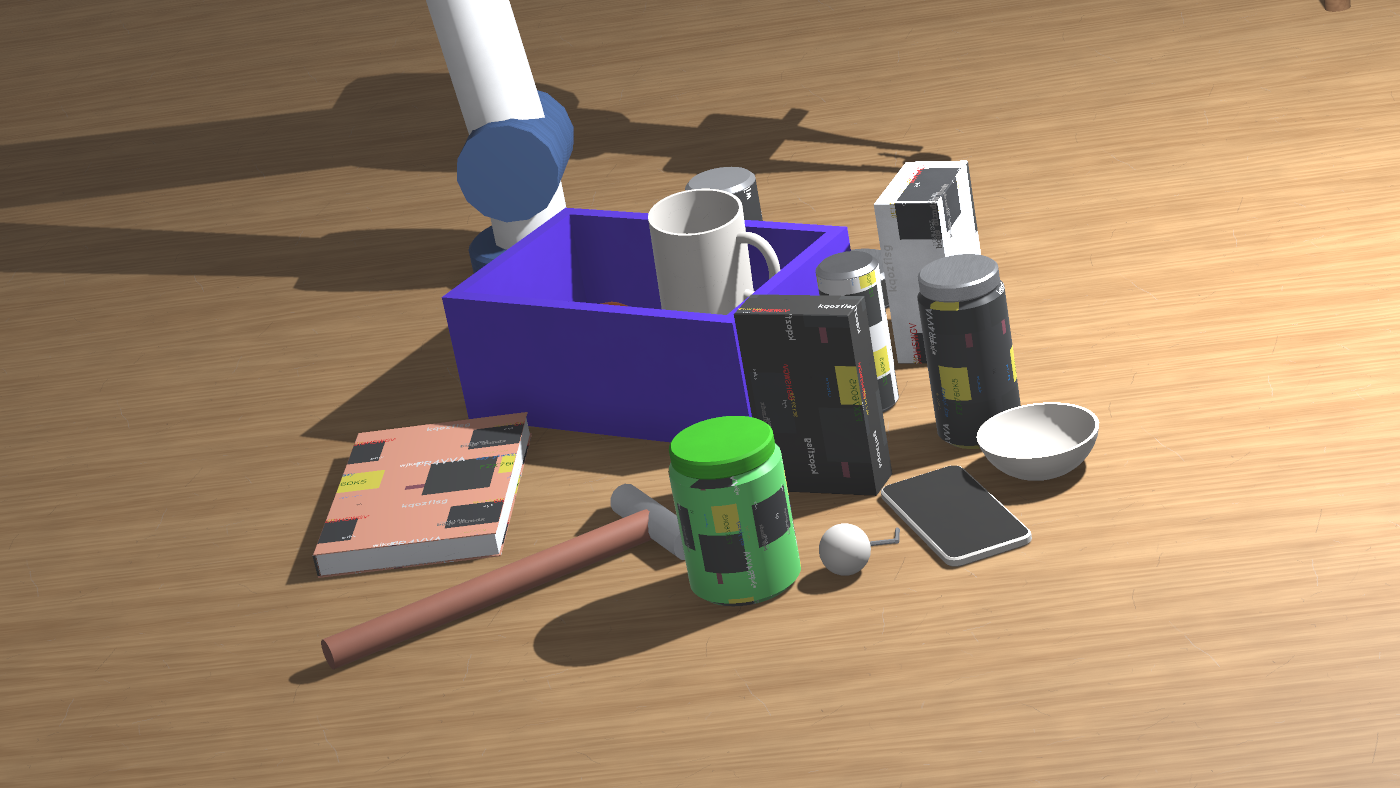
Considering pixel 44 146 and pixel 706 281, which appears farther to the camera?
pixel 44 146

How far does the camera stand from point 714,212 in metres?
2.632

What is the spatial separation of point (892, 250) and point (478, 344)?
37.2 centimetres

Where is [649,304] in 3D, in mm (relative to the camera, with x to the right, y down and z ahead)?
(-46, -82, 2762)

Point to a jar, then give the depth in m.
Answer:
[966,345], 2.414 m

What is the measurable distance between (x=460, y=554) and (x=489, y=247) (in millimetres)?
591

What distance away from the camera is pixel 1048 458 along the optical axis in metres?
2.352

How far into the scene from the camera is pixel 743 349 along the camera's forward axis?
94.51 inches

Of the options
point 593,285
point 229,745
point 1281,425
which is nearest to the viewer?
point 229,745

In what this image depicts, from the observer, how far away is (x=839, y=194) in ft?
9.921

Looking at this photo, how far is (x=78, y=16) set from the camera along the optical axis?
4094mm

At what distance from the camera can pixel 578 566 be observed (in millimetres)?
2374

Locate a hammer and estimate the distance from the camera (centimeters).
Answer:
[513,577], 234.9 centimeters

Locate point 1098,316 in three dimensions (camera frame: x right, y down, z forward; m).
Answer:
(0.352, -0.069, 2.654)

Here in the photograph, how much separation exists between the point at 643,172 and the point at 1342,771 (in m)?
1.398

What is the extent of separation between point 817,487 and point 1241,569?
38.0 centimetres

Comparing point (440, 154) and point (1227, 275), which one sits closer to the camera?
point (1227, 275)

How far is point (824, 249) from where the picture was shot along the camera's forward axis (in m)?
2.592

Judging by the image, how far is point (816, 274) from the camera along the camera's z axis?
2514 millimetres
